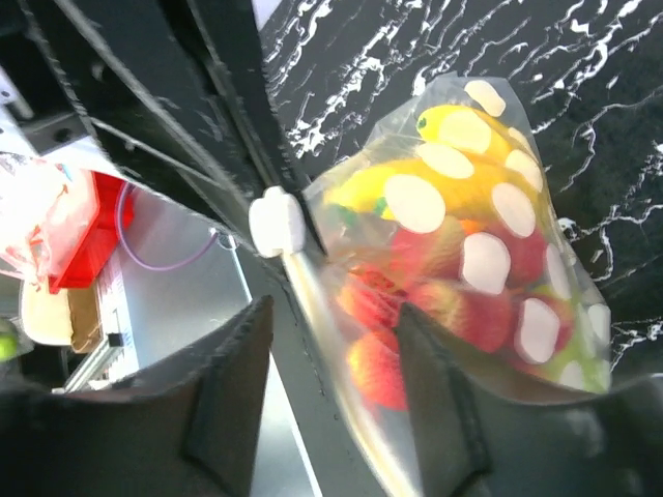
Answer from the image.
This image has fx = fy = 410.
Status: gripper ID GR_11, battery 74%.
**Question:** Which one's nearer, pixel column 212, row 396 or pixel column 306, row 228?
**Answer:** Pixel column 212, row 396.

**Question:** need distance pixel column 25, row 374 to the slider at column 278, row 222
(in centimeters)
**Answer:** About 273.2 cm.

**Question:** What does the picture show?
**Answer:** A black gripper is at a clear bag with white dots and colourful toy-like fruit inside, over a dark surface with white veins.

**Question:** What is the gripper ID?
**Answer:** The gripper ID is GR_11.

**Question:** Which object, the slider at column 278, row 222 or pixel column 54, row 440, has more distance to the camera?
**Answer:** The slider at column 278, row 222.

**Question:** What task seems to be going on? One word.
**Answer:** Zipping

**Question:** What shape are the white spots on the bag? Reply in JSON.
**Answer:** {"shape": "oval"}

**Question:** what is distance of pixel column 482, row 430 to the camera
(in centimeters)
**Answer:** About 6.0 cm.

